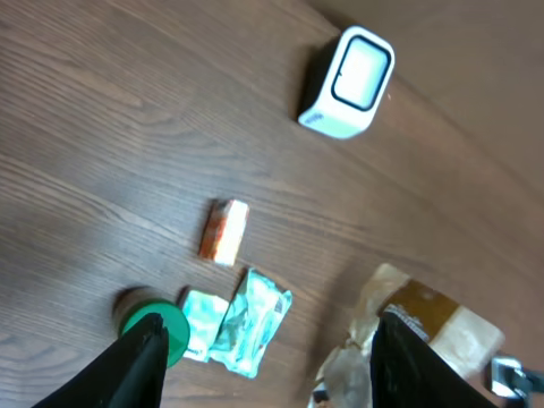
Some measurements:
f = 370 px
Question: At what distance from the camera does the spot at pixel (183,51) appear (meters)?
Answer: 0.447m

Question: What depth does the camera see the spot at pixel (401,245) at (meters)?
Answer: 0.611m

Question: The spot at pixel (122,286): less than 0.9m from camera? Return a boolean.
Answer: true

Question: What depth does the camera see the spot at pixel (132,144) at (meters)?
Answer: 0.415m

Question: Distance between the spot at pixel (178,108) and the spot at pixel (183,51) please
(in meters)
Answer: 0.071m

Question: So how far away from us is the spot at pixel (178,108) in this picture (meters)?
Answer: 0.442m

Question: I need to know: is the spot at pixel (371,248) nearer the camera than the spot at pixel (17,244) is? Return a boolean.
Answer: false

